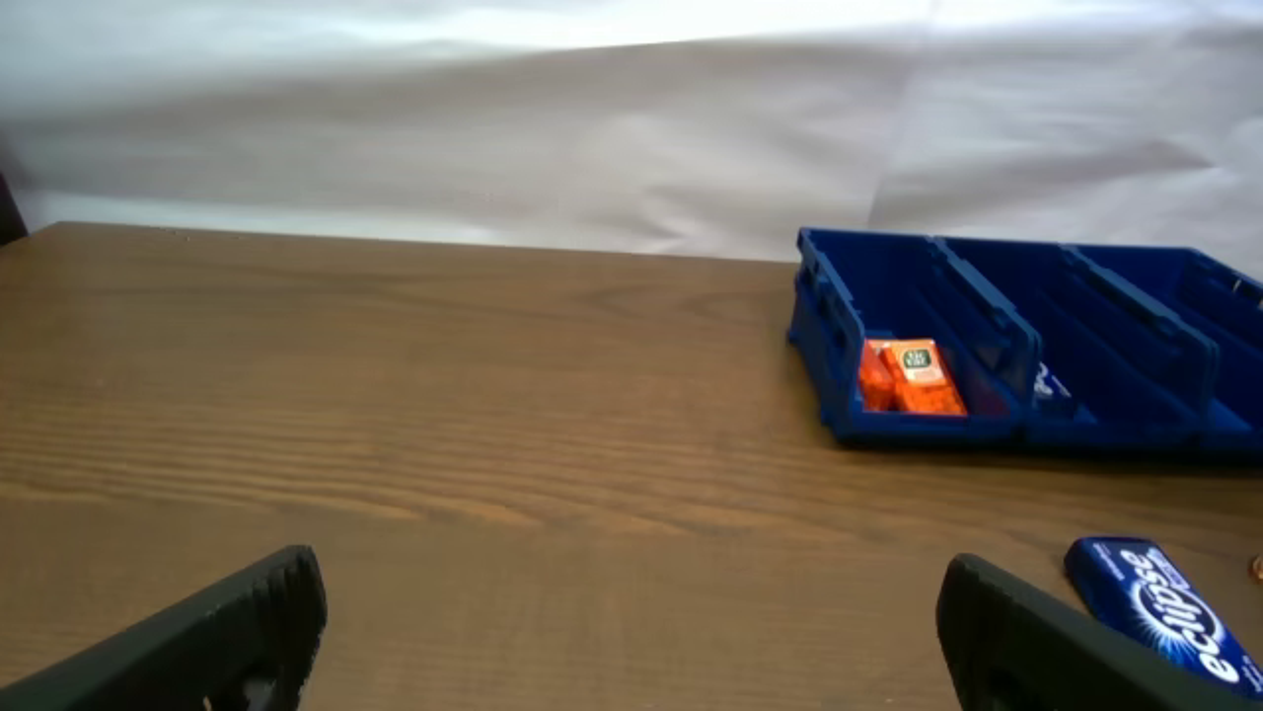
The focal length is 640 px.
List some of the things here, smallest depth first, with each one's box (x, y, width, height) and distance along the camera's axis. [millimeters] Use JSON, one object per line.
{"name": "blue eclipse mint tin", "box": [1066, 537, 197, 162], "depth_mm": 276}
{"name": "blue plastic bin", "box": [945, 239, 275, 209], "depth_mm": 385}
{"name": "orange tic tac box", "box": [876, 340, 91, 75], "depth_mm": 390}
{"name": "blue plastic bin", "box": [1079, 245, 184, 205], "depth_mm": 444}
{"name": "blue plastic bin", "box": [789, 229, 249, 215], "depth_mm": 488}

